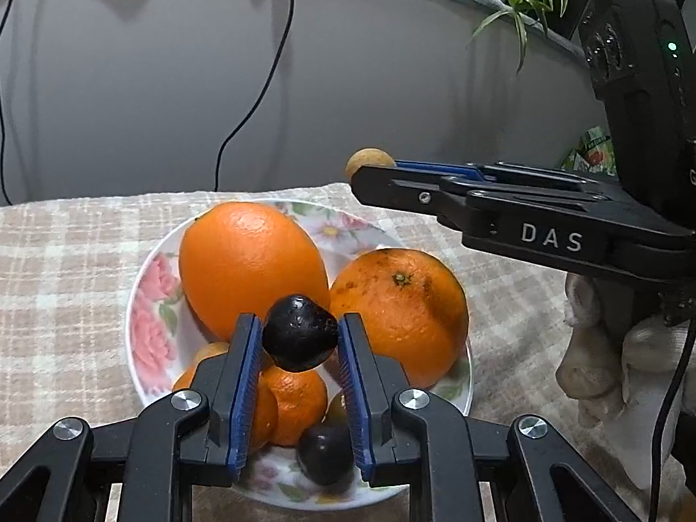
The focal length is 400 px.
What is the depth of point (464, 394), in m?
0.18
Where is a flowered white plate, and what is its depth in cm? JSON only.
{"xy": [163, 334], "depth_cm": 17.2}
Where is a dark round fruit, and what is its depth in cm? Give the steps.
Location: (298, 334)
Opposite edges: (268, 314), (328, 356)
Size in pixels = √((328 - 268)² + (356 - 314)²) = 73 px
True size ≈ 2.4 cm
Depth = focal length × true size / size in pixels = 400 × 2.4 / 73 = 13.2 cm
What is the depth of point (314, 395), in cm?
15.3
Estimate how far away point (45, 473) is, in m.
0.05
